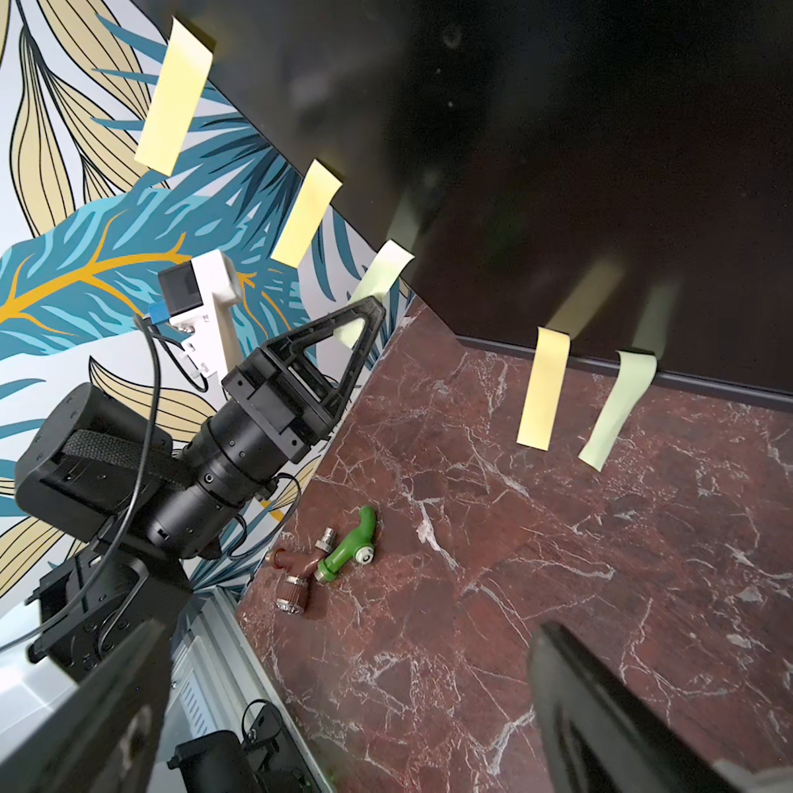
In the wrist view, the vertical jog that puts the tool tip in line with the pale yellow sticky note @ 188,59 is 5 inches up.
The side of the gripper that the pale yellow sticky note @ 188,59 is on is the left.
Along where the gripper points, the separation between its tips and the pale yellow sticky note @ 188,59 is 7 inches.
